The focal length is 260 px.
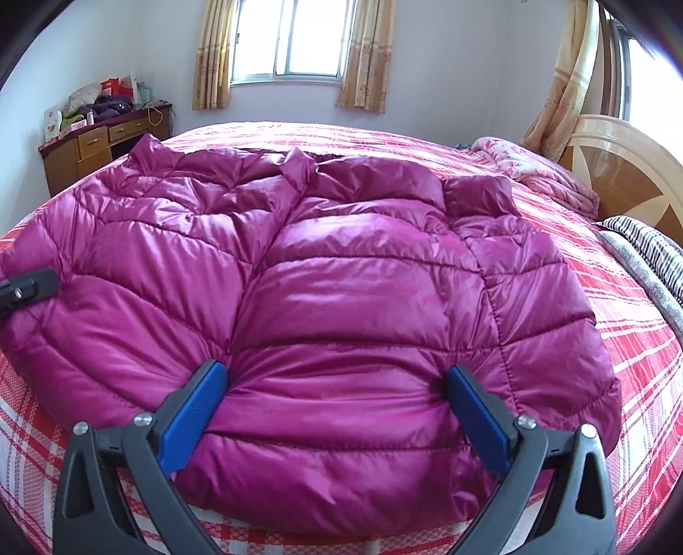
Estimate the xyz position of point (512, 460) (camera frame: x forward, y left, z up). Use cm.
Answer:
(5.0, -5.0, -4.6)

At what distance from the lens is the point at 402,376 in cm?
10.1

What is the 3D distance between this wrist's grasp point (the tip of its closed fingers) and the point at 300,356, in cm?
3.1

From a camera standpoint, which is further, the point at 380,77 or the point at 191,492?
the point at 380,77

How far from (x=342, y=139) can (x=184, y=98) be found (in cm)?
191.4

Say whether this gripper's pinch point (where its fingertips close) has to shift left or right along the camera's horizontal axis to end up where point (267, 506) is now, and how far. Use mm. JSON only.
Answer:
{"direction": "left", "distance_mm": 24}

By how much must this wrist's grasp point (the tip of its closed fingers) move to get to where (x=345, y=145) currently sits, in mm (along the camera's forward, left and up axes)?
(493, -34, 430)

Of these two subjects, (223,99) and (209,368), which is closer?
(209,368)

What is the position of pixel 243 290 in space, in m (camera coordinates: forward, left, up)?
(0.133, 0.047, 0.002)

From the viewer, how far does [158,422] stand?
0.062 metres

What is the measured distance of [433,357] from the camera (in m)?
0.107

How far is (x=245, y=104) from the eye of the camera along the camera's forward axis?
1612 millimetres

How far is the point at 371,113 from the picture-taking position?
162.7cm

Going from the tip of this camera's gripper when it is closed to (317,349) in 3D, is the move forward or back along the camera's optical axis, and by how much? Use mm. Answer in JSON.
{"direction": "back", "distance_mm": 25}

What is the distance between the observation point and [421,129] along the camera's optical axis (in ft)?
5.401

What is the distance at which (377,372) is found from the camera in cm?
10.0

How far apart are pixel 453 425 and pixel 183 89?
259.9 centimetres

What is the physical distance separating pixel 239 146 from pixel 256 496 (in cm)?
70.7

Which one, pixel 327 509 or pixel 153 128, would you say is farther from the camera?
pixel 153 128

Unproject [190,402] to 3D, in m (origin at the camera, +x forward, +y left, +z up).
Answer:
(0.076, 0.049, -0.037)

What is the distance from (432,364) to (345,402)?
4.1 centimetres

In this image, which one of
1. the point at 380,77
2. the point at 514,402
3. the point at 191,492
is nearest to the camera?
the point at 191,492

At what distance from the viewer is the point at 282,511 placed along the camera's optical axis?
6.8cm

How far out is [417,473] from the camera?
7.7 centimetres

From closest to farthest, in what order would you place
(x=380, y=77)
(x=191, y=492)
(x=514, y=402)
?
(x=191, y=492)
(x=514, y=402)
(x=380, y=77)

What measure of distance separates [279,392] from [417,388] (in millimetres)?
55

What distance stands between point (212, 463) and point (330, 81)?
7.211 feet
